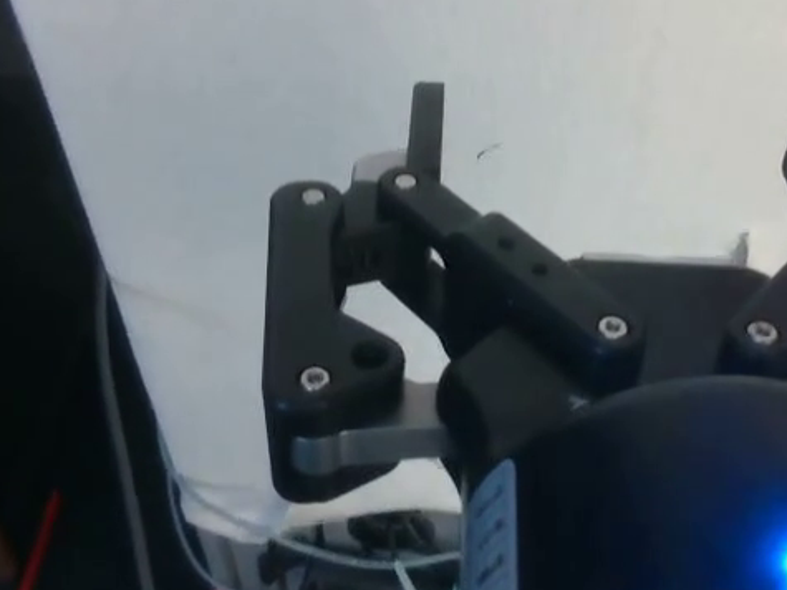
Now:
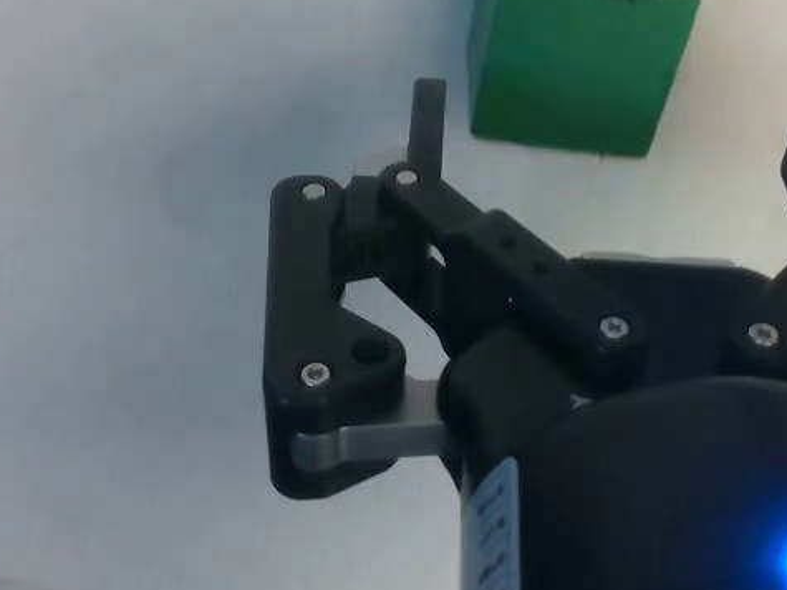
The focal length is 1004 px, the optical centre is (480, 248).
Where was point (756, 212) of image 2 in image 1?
[744, 1]
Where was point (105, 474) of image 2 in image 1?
[222, 207]
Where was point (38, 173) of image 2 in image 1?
out of view
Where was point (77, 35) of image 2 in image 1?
out of view
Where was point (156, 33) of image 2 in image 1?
out of view
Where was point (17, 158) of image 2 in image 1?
out of view
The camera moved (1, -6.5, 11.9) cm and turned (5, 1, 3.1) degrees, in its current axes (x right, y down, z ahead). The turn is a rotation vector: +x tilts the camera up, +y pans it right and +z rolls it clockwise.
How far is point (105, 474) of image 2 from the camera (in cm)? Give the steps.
In image 1: (222, 207)
Lens distortion: small
With the camera's turn undone = (222, 207) rotated by (-5, -1, -3.1) degrees = (204, 309)
Shift in y = 309 - 474 = -165 px
Pixels from centre = 309 - 248 = 61 px
Depth = (focal length * move down - pixels from centre * move ahead) / shift = (1004 * (-6.5) - 61 * 11.9) / (-165) = (-6526 - 725.9) / (-165) = -7251.9 / (-165) = 44.0 cm
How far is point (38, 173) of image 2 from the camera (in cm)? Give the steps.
In image 1: out of view, so can't triangulate
Depth by eye ~ 34.1 cm
